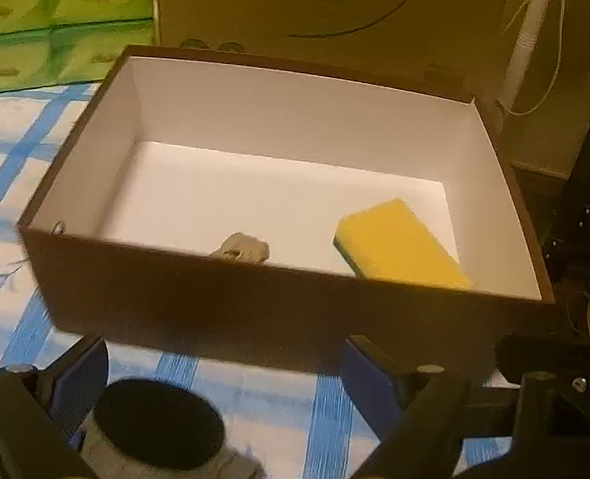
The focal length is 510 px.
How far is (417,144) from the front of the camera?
1.661 feet

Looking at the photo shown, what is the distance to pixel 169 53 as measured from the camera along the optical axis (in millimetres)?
444

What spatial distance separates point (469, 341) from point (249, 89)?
0.988ft

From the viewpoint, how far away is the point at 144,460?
29.4 centimetres

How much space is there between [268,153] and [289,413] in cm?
27.9

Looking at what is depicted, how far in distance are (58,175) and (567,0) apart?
110.4 centimetres

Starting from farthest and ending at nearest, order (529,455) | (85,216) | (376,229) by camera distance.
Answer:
1. (376,229)
2. (85,216)
3. (529,455)

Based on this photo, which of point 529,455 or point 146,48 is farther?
point 146,48

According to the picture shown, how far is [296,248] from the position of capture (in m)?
0.45

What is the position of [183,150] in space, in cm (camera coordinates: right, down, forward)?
(-11.6, -9.4, 52.1)

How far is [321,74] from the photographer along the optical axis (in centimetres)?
45.6

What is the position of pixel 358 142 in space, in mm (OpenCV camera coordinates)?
(65, -97, 511)

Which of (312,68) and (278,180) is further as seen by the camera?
(278,180)

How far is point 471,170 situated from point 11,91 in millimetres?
552

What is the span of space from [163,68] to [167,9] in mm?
147

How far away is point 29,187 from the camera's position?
1.487ft

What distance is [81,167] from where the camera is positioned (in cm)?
36.8

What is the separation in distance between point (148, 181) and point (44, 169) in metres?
0.11

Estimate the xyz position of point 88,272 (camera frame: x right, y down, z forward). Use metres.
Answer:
(-0.127, 0.021, 0.298)

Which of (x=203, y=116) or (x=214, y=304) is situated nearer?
(x=214, y=304)

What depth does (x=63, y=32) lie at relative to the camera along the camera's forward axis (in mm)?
541

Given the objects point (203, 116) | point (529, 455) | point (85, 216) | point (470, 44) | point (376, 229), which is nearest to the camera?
point (529, 455)

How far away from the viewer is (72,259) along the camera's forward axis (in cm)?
29.0
